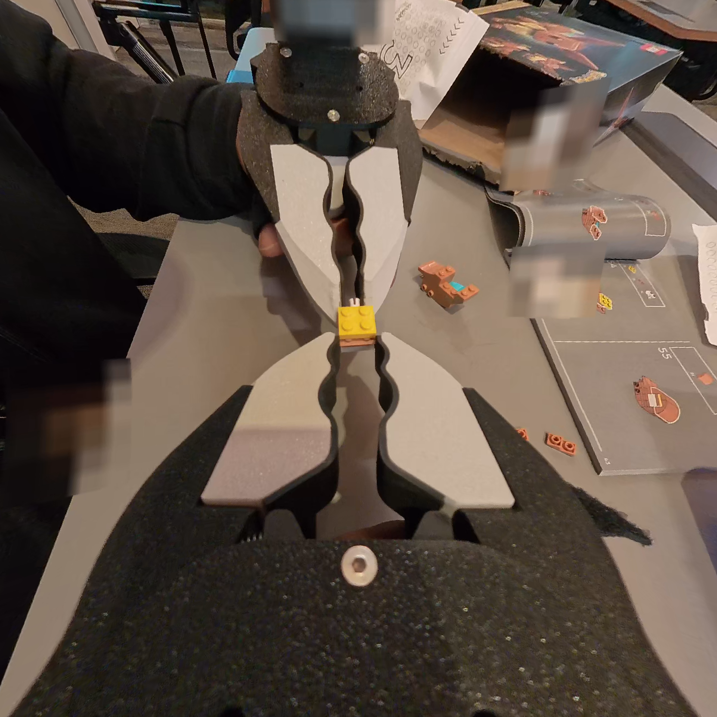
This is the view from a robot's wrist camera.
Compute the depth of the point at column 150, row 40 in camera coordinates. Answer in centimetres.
Looks like 250 cm.
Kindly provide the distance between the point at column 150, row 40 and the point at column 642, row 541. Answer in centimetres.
Approximately 405 cm.
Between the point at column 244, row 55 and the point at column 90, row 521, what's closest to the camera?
Pretty sure it's the point at column 90, row 521.
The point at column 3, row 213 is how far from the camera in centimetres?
16 cm from the camera.
